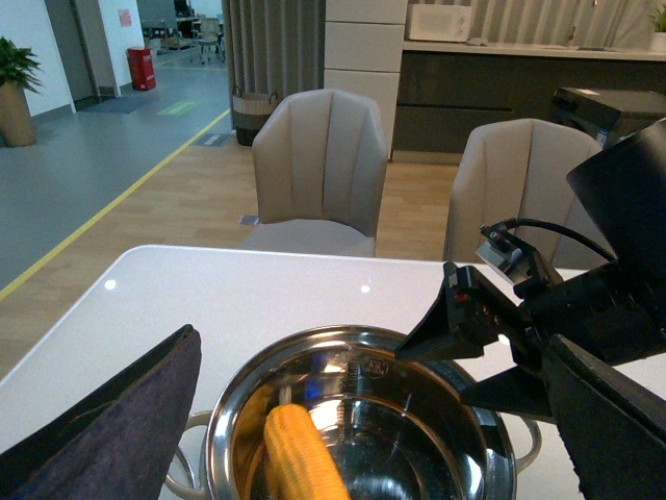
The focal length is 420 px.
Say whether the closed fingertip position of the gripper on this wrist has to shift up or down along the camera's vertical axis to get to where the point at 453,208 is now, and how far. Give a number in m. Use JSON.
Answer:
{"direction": "up", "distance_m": 0.150}

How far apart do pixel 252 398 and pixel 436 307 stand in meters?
0.188

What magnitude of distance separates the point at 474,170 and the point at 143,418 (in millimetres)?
1158

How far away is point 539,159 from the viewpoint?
45.71 inches

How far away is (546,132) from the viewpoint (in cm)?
115.5

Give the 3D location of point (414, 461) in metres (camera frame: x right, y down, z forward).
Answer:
(0.081, 0.202, 0.407)

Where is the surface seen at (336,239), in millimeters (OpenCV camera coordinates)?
(15, -62, 1487)

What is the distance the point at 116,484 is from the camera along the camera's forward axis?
0.069m

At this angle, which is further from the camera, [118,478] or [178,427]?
[178,427]

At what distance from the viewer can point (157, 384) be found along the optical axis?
7.9 cm

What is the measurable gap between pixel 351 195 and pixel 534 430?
1.213 meters

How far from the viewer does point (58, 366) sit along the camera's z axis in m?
0.569

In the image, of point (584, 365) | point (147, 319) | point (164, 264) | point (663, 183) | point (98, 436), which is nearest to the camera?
point (98, 436)

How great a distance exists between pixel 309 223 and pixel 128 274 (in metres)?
0.894

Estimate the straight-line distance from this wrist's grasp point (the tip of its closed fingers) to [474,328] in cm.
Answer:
17.1

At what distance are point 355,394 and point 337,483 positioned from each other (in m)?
0.126

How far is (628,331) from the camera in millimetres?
218

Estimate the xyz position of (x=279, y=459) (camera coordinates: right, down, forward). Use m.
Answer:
(-0.043, 0.165, 0.335)

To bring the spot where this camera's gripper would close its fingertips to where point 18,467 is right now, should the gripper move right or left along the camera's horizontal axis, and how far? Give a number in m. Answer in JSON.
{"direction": "left", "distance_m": 0.053}

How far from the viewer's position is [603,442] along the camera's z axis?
0.263 feet

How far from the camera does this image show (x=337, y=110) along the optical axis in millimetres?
1464

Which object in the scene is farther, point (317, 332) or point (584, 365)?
point (317, 332)

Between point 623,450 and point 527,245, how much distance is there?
21.6cm

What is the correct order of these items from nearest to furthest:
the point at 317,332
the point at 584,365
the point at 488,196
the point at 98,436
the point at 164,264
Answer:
the point at 98,436
the point at 584,365
the point at 317,332
the point at 164,264
the point at 488,196

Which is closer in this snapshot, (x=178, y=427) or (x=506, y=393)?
(x=178, y=427)

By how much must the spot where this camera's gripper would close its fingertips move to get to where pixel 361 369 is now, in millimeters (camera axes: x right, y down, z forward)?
(21, 94, 325)

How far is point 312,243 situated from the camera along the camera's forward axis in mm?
1456
